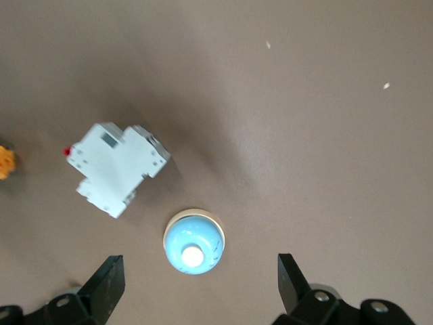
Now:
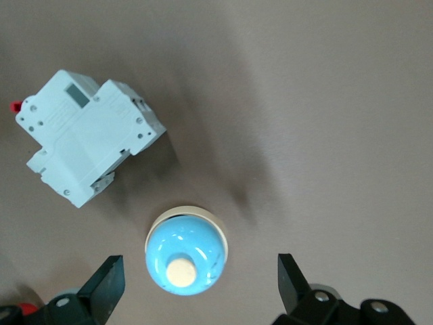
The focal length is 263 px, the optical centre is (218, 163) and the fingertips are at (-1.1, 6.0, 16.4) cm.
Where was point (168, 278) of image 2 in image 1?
[183, 262]
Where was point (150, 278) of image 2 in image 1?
[170, 264]
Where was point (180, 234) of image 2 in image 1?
[189, 230]
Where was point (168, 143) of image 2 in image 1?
[173, 164]
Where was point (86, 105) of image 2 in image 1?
[116, 146]
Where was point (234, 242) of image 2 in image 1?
[229, 232]
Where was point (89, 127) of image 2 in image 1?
[119, 161]
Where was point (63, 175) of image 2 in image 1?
[103, 196]
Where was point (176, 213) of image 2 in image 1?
[184, 215]
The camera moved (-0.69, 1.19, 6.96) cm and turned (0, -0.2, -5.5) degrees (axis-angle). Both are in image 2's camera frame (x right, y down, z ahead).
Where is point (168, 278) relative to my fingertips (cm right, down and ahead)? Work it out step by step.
In image 1: (183, 262)
Lens distortion: small
Without the rotation = (183, 262) rotated by (0, 0.2, 5.5) degrees = (175, 258)
Disparity in y = 258 - 278 = -20 px
Pixels from centre = 258 - 163 = 95 px
Depth = (focal length · move down - pixels from centre · move ahead) / disparity = (263 · 1.19 - 95 · 6.96) / (-20) = (312.97 - 661.2) / (-20) = -348.23 / (-20) = 17.4 cm
Right of the camera = (x - centre x) · depth / focal length = (168 - 218) · 17.4 / 263 = -3.3 cm
Down from the camera = (y - centre y) · depth / focal length = (278 - 163) · 17.4 / 263 = 7.6 cm
Offset = (right, down, depth) - fingertips = (-3.3, 7.6, 17.4) - (-1.1, 6.0, 16.4) = (-2.2, 1.6, 1.0) cm
If I closed now, would that point be between the fingertips? maybe
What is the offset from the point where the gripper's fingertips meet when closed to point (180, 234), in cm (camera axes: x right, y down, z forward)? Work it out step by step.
In image 1: (189, 230)
Lens distortion: small
Without the rotation = (189, 230) rotated by (0, 0.2, 5.5) degrees = (184, 227)
Disparity in y = 227 - 234 = -7 px, too small to triangulate
Estimated depth ≈ 18.0 cm
Right of the camera = (x - centre x) · depth / focal length = (180 - 218) · 18.0 / 263 = -2.6 cm
Down from the camera = (y - centre y) · depth / focal length = (234 - 163) · 18.0 / 263 = 4.9 cm
Offset = (right, down, depth) - fingertips = (-2.6, 4.9, 18.0) - (-1.1, 6.0, 16.4) = (-1.5, -1.1, 1.6) cm
If I closed now, would that point be between the fingertips? no
